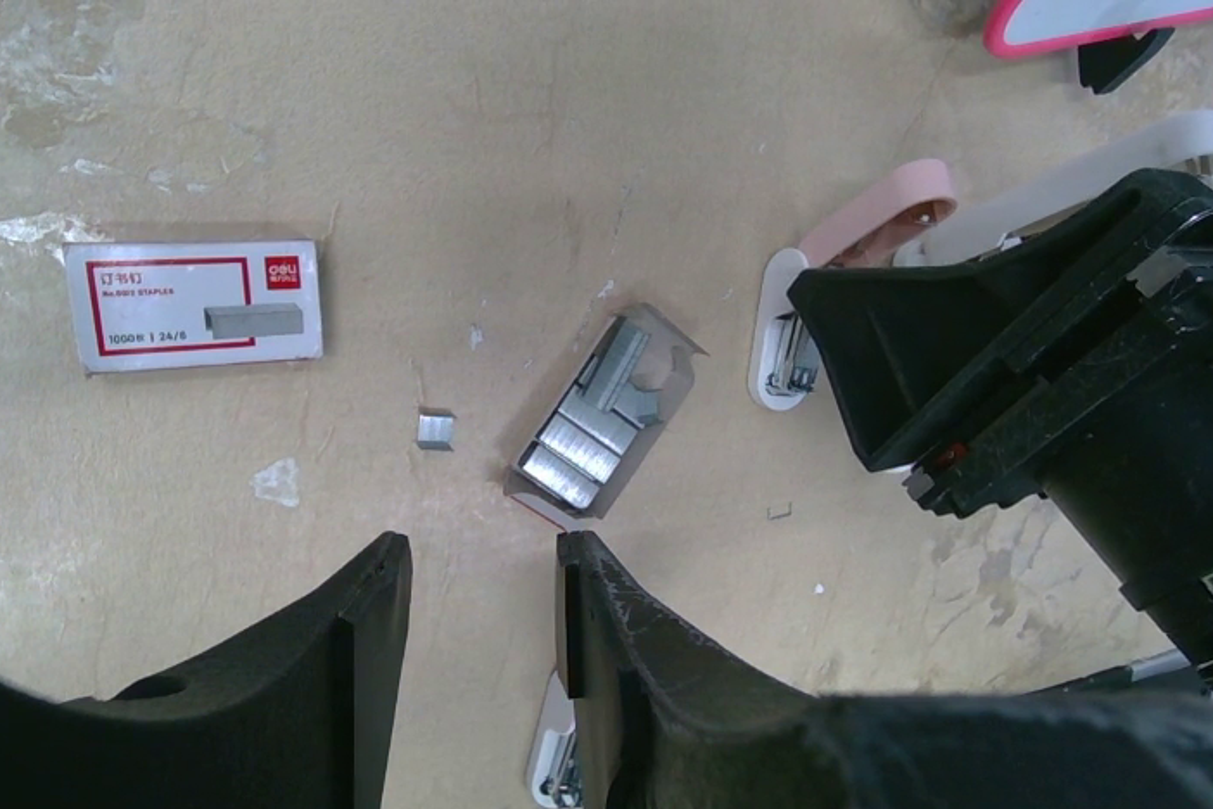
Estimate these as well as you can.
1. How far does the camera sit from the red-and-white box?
21.9cm
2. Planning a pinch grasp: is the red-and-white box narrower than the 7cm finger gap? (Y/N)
Y
